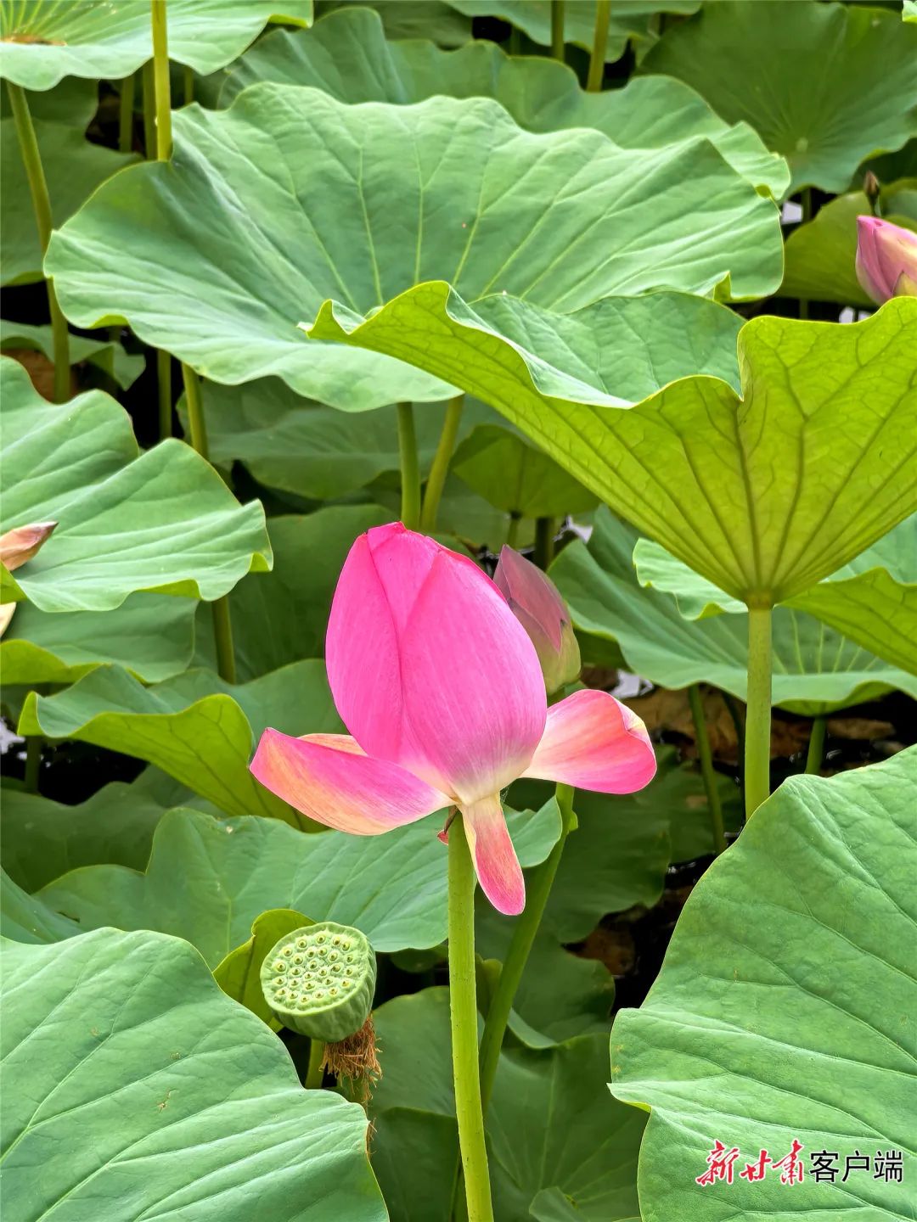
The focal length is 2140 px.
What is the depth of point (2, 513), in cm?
192.5
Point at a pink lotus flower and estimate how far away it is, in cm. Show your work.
Position in the image: (441, 710)
Edges: (328, 633), (632, 791)
Apparent span = sqrt((632 - 328)^2 + (791 - 633)^2) = 343 px
Real span: about 17.8 cm
Distance = focal length * real span / apparent span = 2140 * 17.8 / 343 = 111.1 cm
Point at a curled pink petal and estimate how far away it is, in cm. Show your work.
Position in the image: (469, 683)
Edges: (453, 554), (475, 800)
Apparent span = sqrt((475 - 453)^2 + (800 - 554)^2) = 247 px
Real span: about 12.8 cm
Distance = focal length * real span / apparent span = 2140 * 12.8 / 247 = 110.9 cm
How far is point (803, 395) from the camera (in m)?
1.34
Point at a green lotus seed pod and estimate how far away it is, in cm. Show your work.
Position in the image: (321, 982)
Edges: (317, 1039), (327, 921)
Apparent span = sqrt((327 - 317)^2 + (1039 - 921)^2) = 118 px
Real span: about 7.2 cm
Distance = focal length * real span / apparent span = 2140 * 7.2 / 118 = 130.6 cm
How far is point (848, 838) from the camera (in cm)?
130.3
